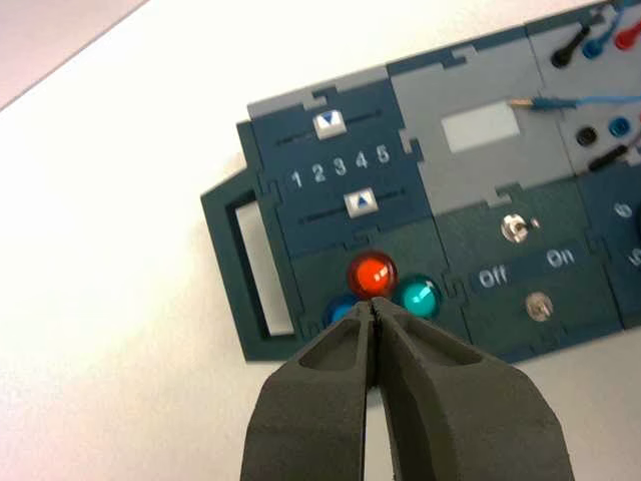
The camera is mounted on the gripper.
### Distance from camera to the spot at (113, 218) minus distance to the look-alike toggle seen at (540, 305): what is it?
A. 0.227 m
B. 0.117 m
B. 0.117 m

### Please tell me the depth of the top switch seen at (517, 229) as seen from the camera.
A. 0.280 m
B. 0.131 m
A. 0.280 m

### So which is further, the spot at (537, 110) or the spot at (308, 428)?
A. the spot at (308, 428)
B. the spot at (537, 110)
B. the spot at (537, 110)

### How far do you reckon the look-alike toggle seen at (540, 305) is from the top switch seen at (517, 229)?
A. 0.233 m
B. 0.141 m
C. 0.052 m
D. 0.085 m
C. 0.052 m

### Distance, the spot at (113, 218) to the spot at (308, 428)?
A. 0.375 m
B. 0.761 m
A. 0.375 m

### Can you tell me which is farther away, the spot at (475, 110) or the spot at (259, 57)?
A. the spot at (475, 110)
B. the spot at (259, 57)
B. the spot at (259, 57)

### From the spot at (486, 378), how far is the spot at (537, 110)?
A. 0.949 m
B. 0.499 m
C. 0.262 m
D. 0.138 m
C. 0.262 m

